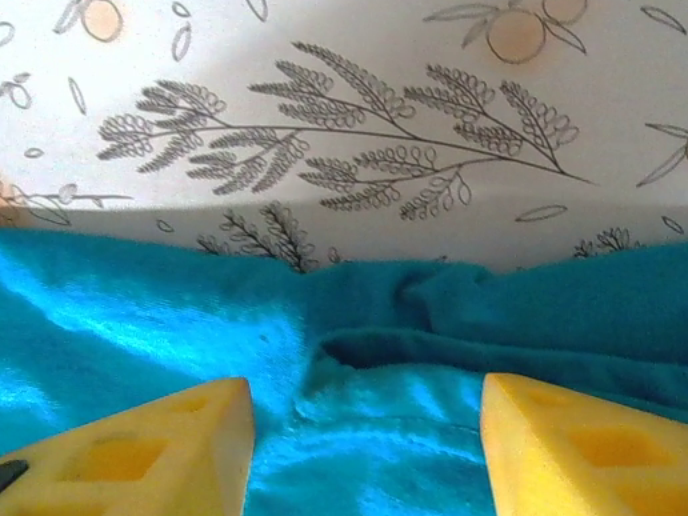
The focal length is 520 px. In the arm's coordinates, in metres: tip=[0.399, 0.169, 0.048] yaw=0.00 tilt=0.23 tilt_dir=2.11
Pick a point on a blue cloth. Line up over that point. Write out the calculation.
Blue cloth: at (59, 331)
Spot straight below the gripper: (375, 356)
Error right in the picture ≈ -0.081 m
Error up in the picture ≈ -0.004 m
Picture right, in the arm's axes = (cos(yaw), sin(yaw)) = (cos(0.00), sin(0.00)) = (1.000, 0.000)
Picture up, in the arm's axes = (-sin(yaw), cos(yaw)) = (0.000, 1.000)
Move = error right × picture right + error up × picture up = -0.081 × (1.000, 0.000) + (-0.004) × (0.000, 1.000) = (-0.081, -0.004) m
Goal = tip + move = (0.399, 0.169) + (-0.081, -0.004) = (0.318, 0.165) m
Distance to move = √((-0.081)² + (-0.004)²) = 0.081 m
Already lined up (within 0.02 m)? 0.081 ≥ 0.02, so no
